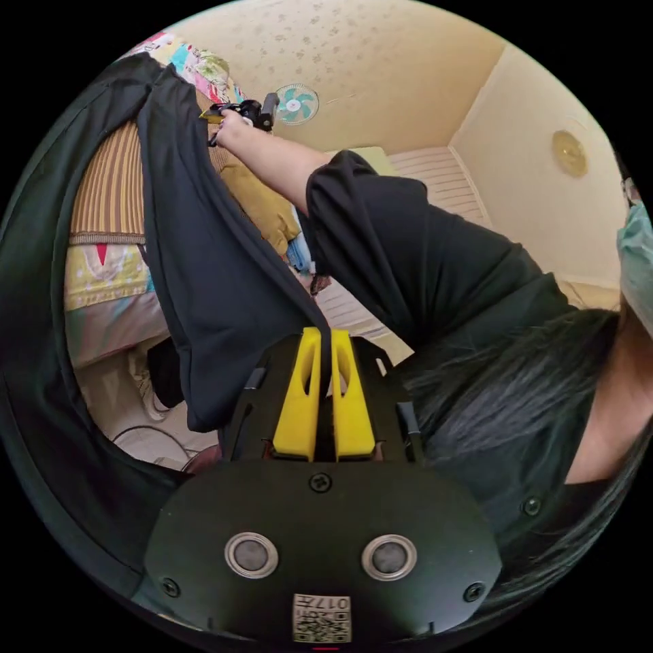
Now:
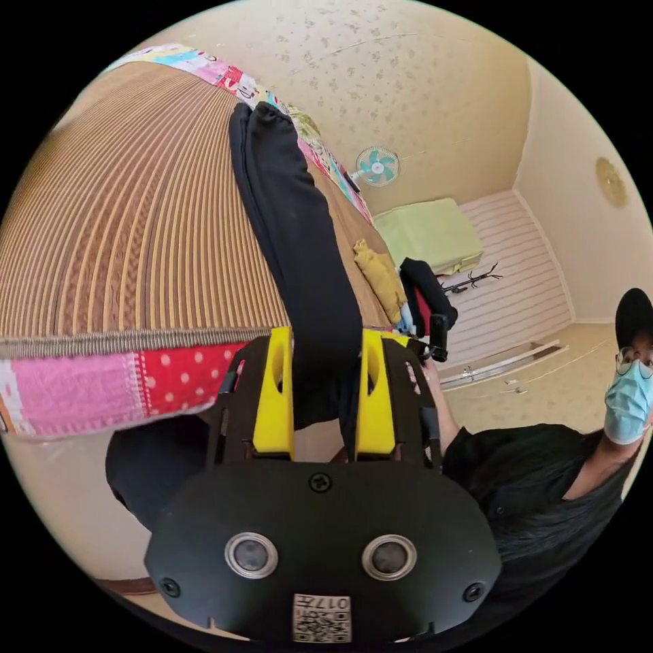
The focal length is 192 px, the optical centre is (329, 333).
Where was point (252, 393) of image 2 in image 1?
on the gripper
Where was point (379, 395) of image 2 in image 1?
moved
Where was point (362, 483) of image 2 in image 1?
on the gripper
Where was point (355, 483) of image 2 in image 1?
on the gripper
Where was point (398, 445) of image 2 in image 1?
on the gripper
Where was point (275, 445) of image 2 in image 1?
on the gripper
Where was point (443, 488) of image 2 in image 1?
on the gripper
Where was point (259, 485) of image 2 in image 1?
on the gripper
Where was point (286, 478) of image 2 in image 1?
on the gripper
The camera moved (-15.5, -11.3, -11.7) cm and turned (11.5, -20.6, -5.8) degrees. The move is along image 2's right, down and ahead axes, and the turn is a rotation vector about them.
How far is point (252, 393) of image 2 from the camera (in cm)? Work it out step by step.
Same point in image 1: it moves with the camera, so can't triangulate
Depth by eye ≈ 7.7 cm
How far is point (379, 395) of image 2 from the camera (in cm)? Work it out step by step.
Same point in image 1: it moved, so can't triangulate
Depth by eye ≈ 7.9 cm
